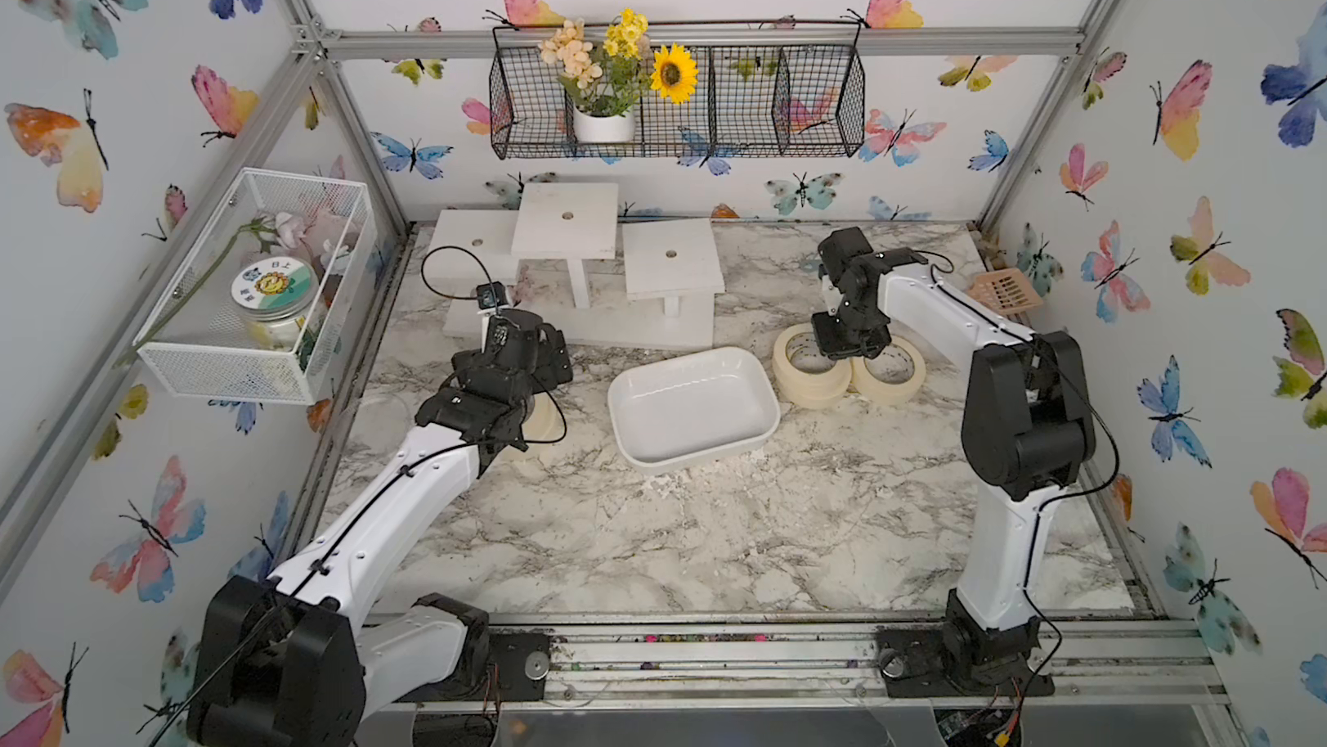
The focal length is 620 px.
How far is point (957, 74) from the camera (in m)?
1.026
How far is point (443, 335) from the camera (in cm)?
106.5
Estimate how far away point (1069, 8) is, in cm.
93.0
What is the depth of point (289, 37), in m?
0.918
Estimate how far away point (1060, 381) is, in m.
0.538
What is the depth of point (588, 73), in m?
0.855
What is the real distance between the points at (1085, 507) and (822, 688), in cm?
46.7
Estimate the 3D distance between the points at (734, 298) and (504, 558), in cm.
57.0
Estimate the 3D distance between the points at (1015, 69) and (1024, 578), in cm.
78.9
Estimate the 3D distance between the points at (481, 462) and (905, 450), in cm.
65.8
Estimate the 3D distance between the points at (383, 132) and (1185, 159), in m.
1.216
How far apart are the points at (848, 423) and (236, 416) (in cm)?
87.1
